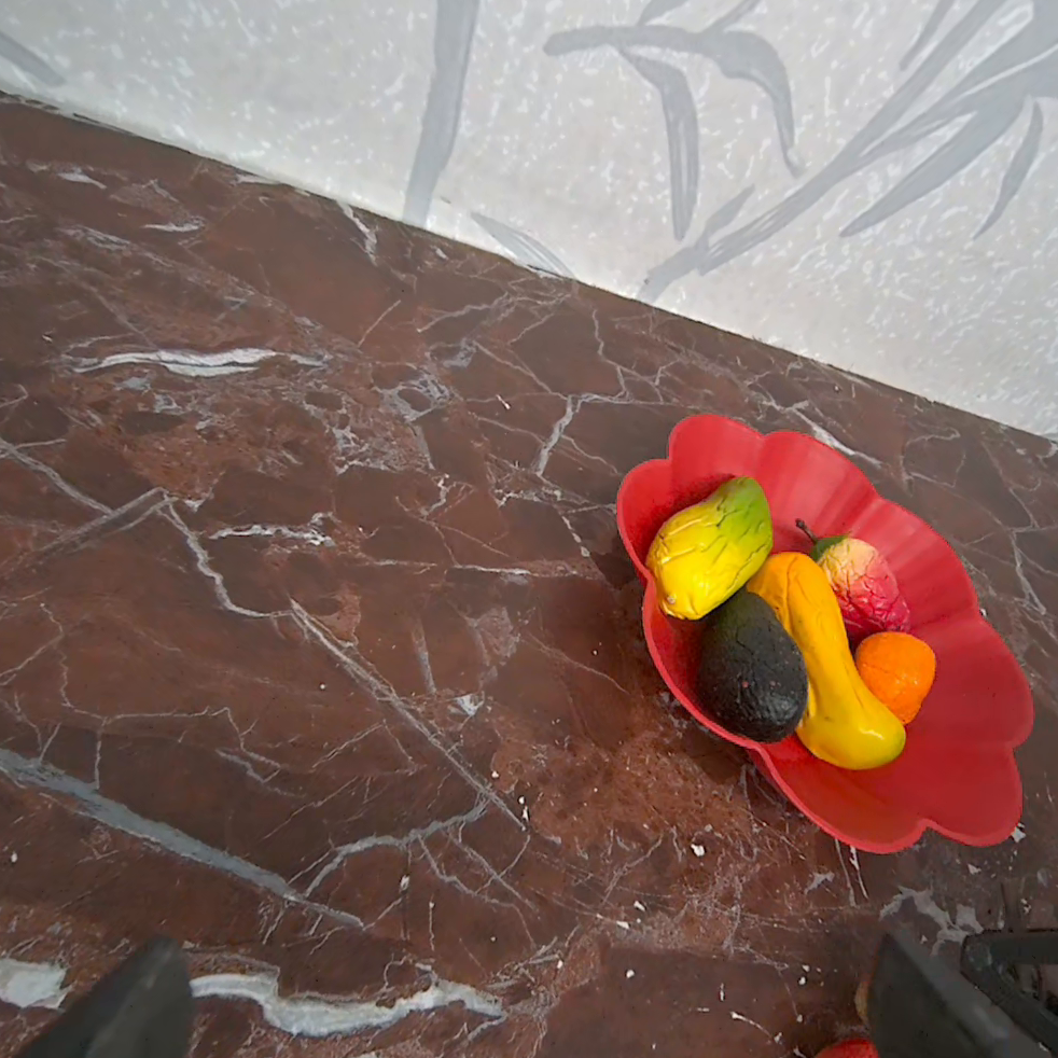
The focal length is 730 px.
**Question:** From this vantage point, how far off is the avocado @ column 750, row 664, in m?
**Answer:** I'd say 0.344 metres.

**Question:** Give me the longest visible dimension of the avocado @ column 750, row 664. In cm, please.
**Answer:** Best guess, 7.2 centimetres.

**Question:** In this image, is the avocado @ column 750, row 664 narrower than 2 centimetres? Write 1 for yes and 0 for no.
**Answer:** 0

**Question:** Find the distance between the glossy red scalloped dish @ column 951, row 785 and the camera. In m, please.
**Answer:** Estimated at 0.372 metres.

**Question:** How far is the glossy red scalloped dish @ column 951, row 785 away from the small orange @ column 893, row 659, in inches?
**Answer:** Just about 2.5 inches.

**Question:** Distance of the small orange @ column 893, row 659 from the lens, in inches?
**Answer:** Close to 15.6 inches.

